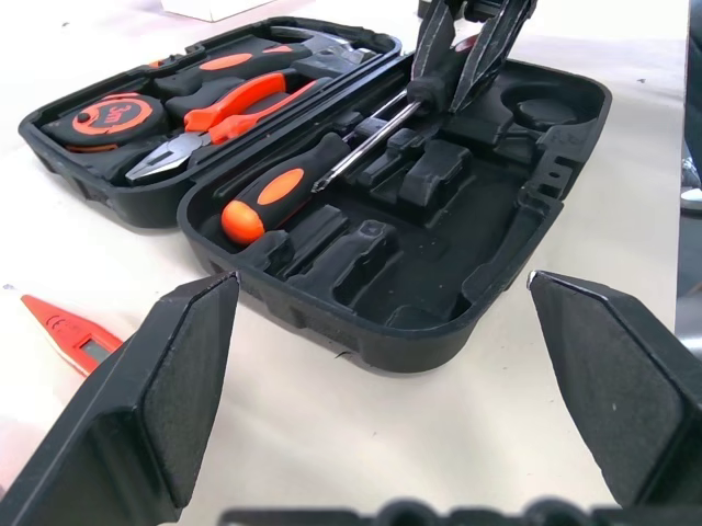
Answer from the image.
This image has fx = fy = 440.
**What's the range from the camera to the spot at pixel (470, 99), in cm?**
25.9 cm

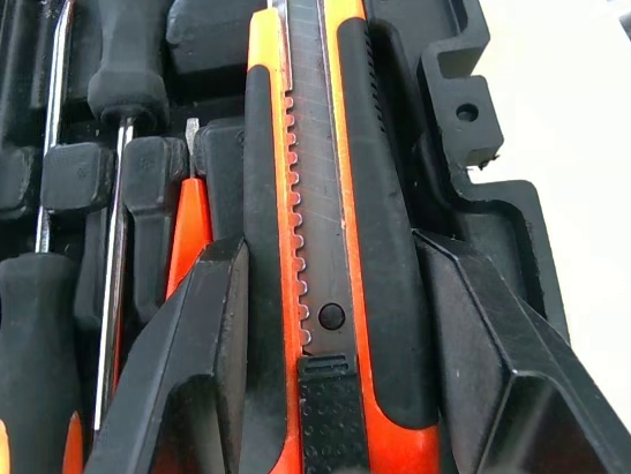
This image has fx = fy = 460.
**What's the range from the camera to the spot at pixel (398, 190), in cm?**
9.0 cm

